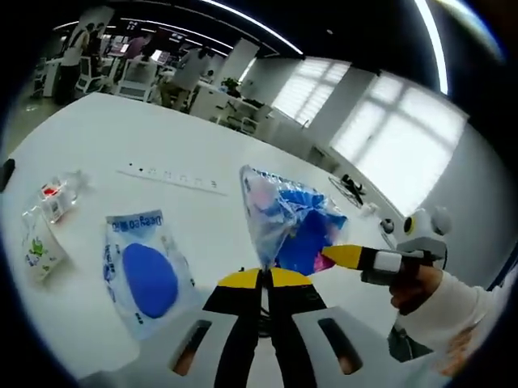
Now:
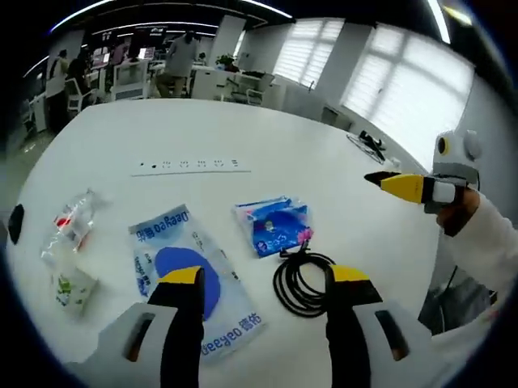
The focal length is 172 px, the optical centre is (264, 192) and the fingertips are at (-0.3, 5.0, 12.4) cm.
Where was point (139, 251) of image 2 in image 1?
[111, 241]
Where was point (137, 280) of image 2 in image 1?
[103, 265]
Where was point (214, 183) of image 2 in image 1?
[191, 199]
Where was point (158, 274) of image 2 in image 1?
[123, 265]
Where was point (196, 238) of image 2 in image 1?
[164, 242]
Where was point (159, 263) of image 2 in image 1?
[126, 256]
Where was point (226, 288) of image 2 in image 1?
[182, 293]
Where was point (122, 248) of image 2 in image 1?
[95, 233]
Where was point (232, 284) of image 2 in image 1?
[189, 290]
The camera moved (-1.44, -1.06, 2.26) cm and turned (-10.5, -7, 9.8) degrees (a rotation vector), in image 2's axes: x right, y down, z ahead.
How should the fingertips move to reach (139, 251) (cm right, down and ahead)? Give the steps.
In image 1: (111, 241)
Lens distortion: too large to triangulate
Estimated depth ≈ 18.3 cm
Right of the camera ≈ -17.7 cm
Down from the camera ≈ 8.3 cm
Offset = (right, down, depth) - fingertips = (-17.7, 8.3, 18.3) - (-0.3, 5.0, 12.4) = (-17.4, 3.3, 5.9) cm
Between the fingers? no
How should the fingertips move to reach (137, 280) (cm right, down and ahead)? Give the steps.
In image 1: (103, 265)
Lens distortion: too large to triangulate
Estimated depth ≈ 15.5 cm
Right of the camera ≈ -16.7 cm
Down from the camera ≈ 11.4 cm
Offset = (right, down, depth) - fingertips = (-16.7, 11.4, 15.5) - (-0.3, 5.0, 12.4) = (-16.4, 6.4, 3.1) cm
Between the fingers? no
